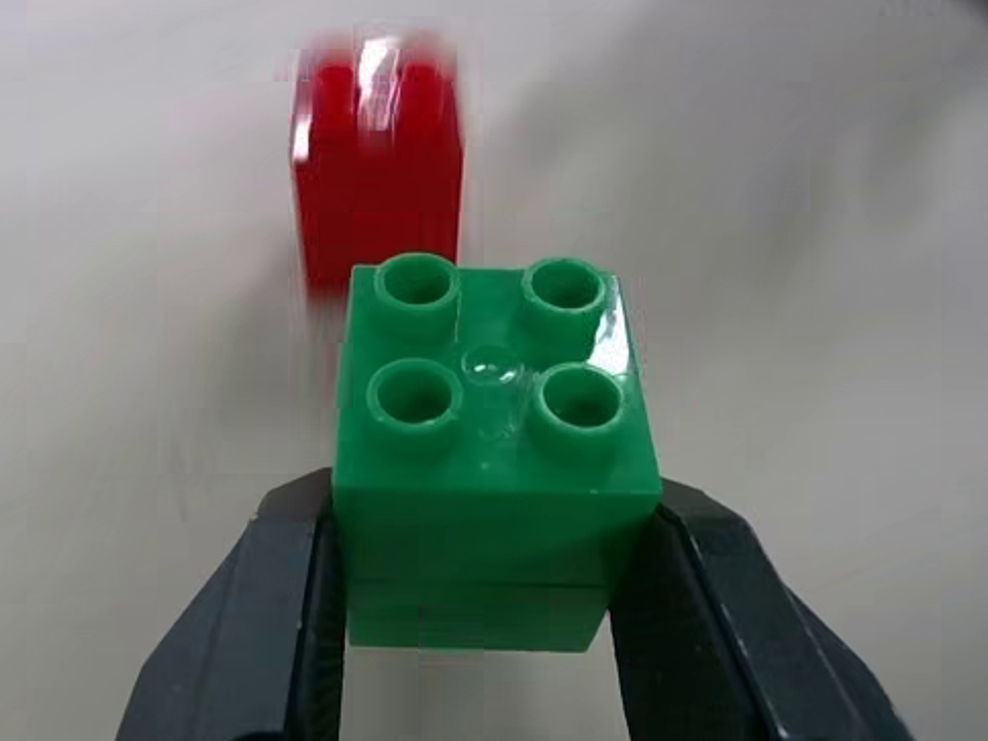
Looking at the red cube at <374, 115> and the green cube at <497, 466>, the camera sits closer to the green cube.
